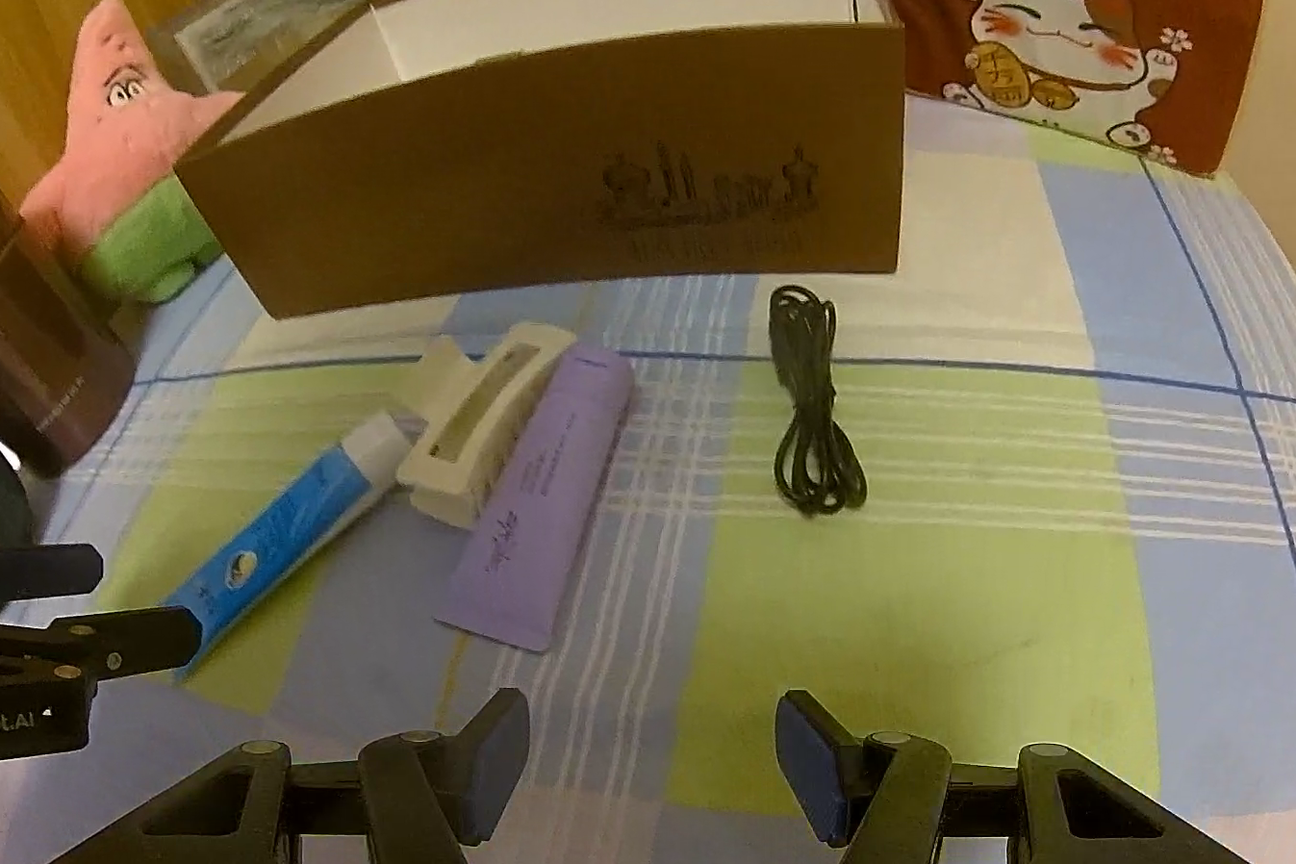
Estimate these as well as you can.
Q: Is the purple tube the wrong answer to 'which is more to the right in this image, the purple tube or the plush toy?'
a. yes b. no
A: b.
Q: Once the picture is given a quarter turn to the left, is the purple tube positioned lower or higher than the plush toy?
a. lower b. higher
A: b.
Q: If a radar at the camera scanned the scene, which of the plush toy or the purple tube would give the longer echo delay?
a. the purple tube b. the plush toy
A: b.
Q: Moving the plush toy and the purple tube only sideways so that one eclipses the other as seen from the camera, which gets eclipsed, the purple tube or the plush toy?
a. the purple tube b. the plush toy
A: b.
